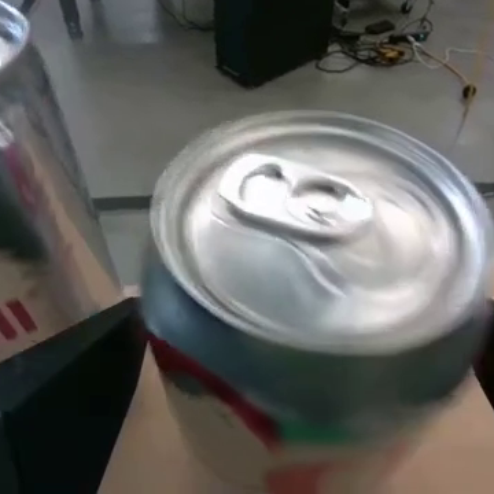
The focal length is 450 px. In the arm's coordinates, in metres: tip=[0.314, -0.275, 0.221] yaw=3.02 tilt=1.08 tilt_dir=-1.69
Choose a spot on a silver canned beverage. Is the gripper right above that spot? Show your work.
Silver canned beverage: pixel (319, 275)
Where the gripper would land: (316, 320)
Gap right in the picture ~ -0.003 m
Gap up in the picture ~ -0.011 m (measured in the arm's xy plane; from this camera angle, the point appears above the landing spot)
Picture right, in the arm's axes = (cos(yaw), sin(yaw)) = (cos(3.02), sin(3.02)) = (-0.993, 0.121)
Picture up, in the arm's axes = (-sin(yaw), cos(yaw)) = (-0.121, -0.993)
Move = gap right * picture right + gap up * picture up = -0.003 * (-0.993, 0.121) + (-0.011) * (-0.121, -0.993) = (0.004, 0.011) m
New position = tip + move = (0.314, -0.275) + (0.004, 0.011) = (0.318, -0.264) m
Distance to move = sqrt(0.004**2 + 0.011**2) = 0.012 m
Lined up (within 0.02 m)? 0.012 < 0.02, so yes
